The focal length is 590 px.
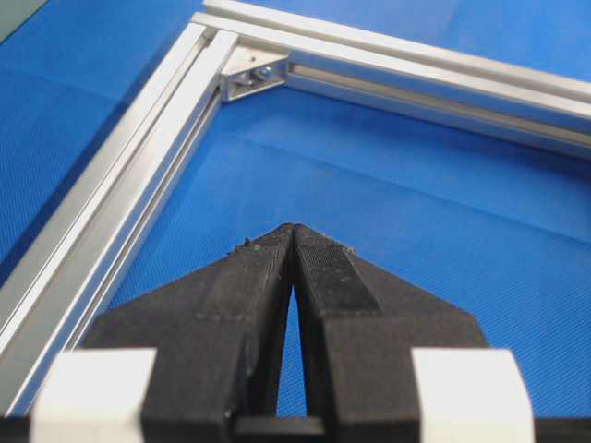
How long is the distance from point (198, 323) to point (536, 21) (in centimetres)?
39.6

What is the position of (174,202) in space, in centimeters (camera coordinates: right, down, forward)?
(-5.2, -0.7, 27.8)

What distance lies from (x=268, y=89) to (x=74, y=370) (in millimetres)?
283

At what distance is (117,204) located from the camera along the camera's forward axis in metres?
0.244

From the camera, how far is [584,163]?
1.027 ft

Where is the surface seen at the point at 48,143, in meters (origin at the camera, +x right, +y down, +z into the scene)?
(-0.120, -0.038, 0.297)

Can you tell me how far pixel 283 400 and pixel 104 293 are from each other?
82 millimetres

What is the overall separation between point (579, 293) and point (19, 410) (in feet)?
0.761

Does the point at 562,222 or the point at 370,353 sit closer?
the point at 370,353

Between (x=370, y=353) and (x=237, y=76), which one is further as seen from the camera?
(x=237, y=76)

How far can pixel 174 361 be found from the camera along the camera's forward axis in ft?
0.223

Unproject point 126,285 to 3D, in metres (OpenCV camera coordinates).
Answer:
(-0.067, 0.029, 0.249)

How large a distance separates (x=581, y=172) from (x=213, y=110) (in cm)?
19.7

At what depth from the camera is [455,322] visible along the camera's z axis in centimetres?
7.4

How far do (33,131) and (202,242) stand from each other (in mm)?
114

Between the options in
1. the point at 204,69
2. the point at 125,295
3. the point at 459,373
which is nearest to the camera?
the point at 459,373

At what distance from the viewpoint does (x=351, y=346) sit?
7.0 centimetres

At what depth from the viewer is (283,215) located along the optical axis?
27.8 cm

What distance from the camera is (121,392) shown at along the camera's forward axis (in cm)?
6.4

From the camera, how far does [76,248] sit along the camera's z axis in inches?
9.03

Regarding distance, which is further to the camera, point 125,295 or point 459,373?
point 125,295

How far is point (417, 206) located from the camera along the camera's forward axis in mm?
287

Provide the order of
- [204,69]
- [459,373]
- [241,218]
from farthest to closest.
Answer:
[204,69] > [241,218] > [459,373]
